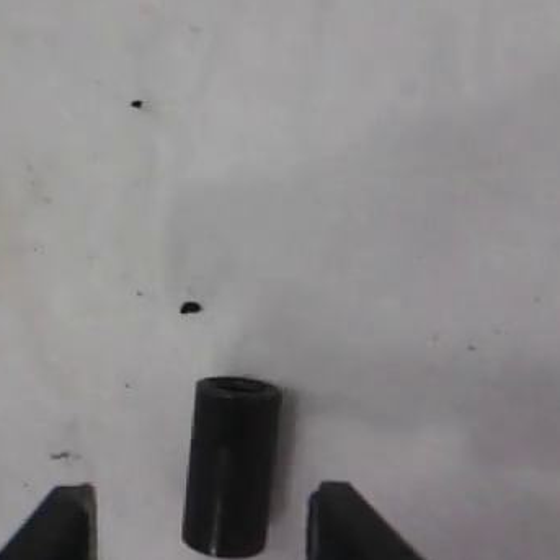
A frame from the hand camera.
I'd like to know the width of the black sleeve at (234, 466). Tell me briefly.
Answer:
Around 0.7 inches, I'd say.
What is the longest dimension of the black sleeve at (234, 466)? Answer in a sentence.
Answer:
My estimate is 1.4 inches.
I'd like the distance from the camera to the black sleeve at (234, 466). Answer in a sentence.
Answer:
The black sleeve at (234, 466) sits about 6.3 inches away.
